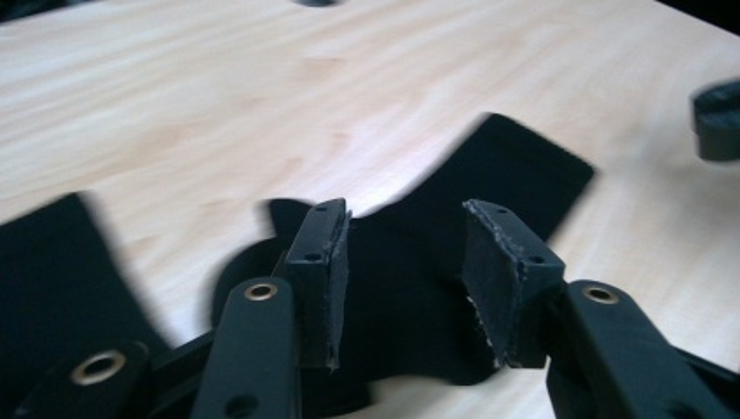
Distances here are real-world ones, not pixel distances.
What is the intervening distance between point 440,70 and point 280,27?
0.129 metres

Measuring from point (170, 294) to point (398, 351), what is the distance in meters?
0.103

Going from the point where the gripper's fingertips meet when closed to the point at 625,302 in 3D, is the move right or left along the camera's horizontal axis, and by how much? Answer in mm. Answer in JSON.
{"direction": "right", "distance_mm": 35}

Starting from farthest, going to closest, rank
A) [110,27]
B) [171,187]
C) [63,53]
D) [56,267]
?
[110,27] → [63,53] → [171,187] → [56,267]

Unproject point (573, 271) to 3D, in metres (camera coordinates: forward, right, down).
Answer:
(0.183, 0.098, 0.030)

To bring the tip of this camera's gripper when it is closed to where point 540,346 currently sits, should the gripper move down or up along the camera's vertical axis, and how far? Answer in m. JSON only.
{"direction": "down", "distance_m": 0.020}

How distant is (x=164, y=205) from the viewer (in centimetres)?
19.3

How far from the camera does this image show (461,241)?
0.188 meters

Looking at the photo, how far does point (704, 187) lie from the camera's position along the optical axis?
21.9 cm

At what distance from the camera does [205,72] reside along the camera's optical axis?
256 mm

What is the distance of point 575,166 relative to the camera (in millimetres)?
222

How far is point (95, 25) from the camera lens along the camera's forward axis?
0.917 ft

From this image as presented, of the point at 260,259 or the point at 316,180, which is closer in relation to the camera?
the point at 260,259

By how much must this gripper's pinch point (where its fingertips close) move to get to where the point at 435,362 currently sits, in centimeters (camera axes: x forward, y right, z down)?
(4.1, 1.7, 5.5)

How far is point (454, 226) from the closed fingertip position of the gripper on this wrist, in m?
0.085

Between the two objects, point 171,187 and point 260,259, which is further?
point 171,187

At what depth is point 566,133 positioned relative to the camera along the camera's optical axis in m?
0.239

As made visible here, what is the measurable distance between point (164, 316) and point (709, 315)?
24.4 cm

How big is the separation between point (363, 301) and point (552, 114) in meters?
0.181

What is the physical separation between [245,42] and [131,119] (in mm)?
100

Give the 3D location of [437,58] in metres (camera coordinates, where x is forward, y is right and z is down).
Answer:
(0.279, 0.049, -0.112)

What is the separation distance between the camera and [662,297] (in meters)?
0.177

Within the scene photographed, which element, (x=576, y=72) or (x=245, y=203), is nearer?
(x=245, y=203)

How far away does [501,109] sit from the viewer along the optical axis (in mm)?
250

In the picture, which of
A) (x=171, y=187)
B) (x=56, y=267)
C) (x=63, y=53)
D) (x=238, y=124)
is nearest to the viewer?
(x=56, y=267)

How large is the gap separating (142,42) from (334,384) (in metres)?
0.272

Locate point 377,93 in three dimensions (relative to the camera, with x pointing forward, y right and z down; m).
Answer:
(0.252, 0.005, -0.078)
